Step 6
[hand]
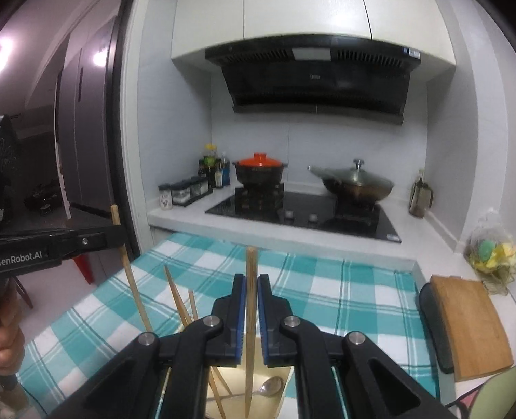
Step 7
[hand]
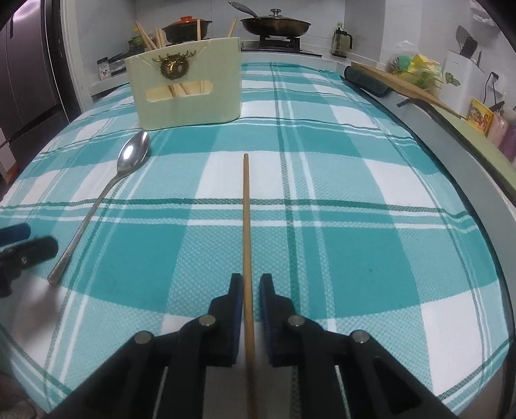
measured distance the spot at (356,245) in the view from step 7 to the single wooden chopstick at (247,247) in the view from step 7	8 centimeters
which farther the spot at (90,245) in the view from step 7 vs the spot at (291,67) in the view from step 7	the spot at (291,67) in the view from step 7
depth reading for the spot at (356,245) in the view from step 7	14 centimeters
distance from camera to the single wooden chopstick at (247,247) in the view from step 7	14 centimeters
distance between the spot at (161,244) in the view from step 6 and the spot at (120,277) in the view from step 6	22 centimeters
